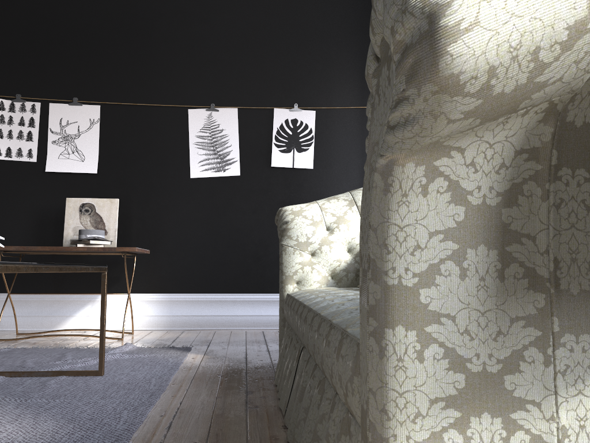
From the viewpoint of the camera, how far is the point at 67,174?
15.4 feet

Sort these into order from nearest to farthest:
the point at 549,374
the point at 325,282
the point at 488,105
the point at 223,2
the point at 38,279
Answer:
the point at 488,105, the point at 549,374, the point at 325,282, the point at 38,279, the point at 223,2

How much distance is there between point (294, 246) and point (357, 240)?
368 millimetres

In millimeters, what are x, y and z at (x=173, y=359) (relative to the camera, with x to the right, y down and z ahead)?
(-728, 767, 3065)

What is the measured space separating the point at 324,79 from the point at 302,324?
369 centimetres

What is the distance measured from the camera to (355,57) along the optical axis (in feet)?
16.5

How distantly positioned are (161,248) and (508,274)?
4271 mm

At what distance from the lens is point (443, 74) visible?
0.56m

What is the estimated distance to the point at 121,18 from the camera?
484cm

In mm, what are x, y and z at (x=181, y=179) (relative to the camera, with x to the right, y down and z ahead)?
(-1066, -487, 4785)

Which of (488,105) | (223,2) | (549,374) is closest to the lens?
(488,105)

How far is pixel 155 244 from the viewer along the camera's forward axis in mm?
4716

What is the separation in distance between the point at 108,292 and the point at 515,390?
4.41m

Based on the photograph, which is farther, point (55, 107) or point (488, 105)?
point (55, 107)

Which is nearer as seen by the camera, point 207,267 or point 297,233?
point 297,233

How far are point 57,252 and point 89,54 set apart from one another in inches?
79.3

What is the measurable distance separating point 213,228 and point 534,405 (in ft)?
13.8

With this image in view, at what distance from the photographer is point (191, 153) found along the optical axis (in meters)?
4.81

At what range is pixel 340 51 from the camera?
5029 millimetres

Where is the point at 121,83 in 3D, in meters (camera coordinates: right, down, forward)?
(-1.63, -1.39, 4.80)

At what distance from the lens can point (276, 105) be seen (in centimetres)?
492

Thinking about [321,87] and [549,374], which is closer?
[549,374]

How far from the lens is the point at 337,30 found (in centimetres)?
504
